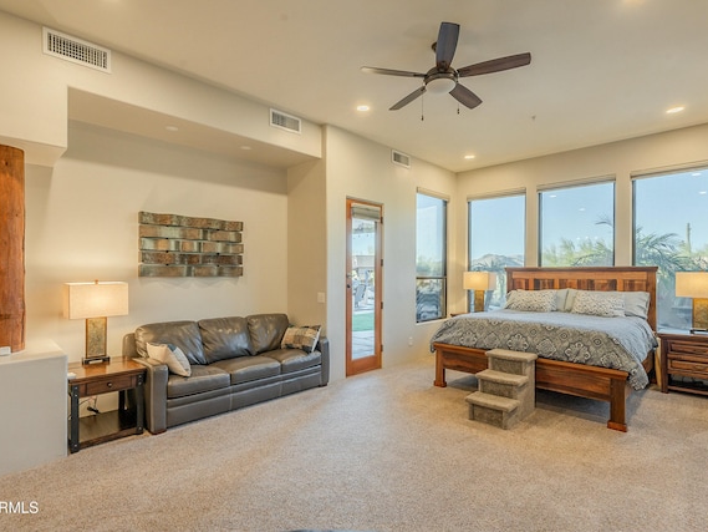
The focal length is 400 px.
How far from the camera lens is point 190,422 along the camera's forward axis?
11.9 ft

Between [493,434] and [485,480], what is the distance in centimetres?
82

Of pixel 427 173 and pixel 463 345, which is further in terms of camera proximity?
pixel 427 173

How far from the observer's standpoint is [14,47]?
9.45 ft

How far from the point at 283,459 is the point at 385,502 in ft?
2.97

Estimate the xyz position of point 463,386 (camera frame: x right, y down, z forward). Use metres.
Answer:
(1.35, 1.49, 4.91)

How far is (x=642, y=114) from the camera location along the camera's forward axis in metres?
4.72

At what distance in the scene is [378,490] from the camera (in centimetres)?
258

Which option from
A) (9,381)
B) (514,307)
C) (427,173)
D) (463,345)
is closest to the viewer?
(9,381)

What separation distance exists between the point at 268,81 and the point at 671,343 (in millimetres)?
5279

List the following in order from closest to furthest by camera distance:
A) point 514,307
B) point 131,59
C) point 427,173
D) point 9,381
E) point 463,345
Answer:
point 9,381 → point 131,59 → point 463,345 → point 514,307 → point 427,173

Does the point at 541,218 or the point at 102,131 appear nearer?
the point at 102,131

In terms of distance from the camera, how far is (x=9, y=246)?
2988 millimetres

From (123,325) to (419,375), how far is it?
12.0ft

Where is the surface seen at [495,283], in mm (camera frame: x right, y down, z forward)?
(2408, 295, 6794)

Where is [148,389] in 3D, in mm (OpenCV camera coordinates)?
(-1787, 1070, 3418)

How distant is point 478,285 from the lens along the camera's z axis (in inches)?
252

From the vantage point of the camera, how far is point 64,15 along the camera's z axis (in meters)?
2.88

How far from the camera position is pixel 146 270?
420cm

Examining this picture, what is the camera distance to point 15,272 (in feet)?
9.96

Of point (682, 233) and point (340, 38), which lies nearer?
point (340, 38)

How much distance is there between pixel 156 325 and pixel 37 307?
1.01 meters

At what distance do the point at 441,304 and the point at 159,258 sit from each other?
4.76 m
